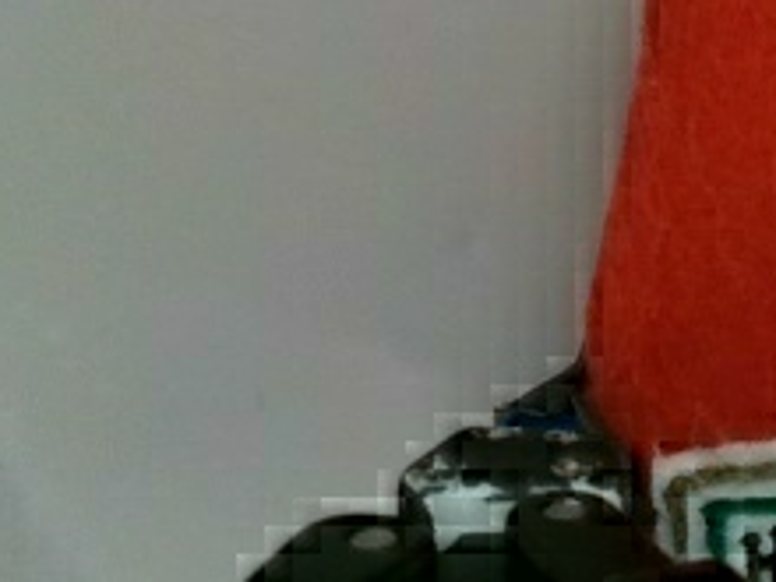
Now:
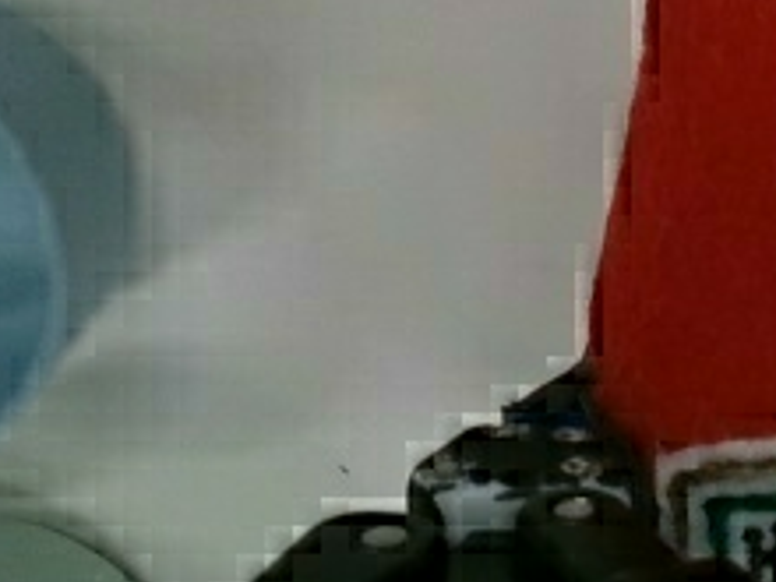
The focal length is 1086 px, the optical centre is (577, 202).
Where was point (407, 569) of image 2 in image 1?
on the gripper
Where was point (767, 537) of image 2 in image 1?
moved
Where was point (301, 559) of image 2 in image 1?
on the gripper
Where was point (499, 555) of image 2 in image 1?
on the gripper
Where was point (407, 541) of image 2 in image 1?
on the gripper
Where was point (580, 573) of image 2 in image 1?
on the gripper
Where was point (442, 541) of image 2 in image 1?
on the gripper
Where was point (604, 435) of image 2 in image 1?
on the gripper
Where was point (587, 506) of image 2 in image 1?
on the gripper
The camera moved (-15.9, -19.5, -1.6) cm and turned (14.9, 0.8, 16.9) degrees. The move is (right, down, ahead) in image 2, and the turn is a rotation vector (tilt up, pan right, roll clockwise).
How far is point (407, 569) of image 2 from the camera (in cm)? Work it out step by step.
Match in image 1: it moves with the camera, so can't triangulate
Depth by eye ≈ 9.8 cm
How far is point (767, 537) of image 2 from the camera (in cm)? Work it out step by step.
Match in image 1: it moved, so can't triangulate
Depth by eye ≈ 12.6 cm
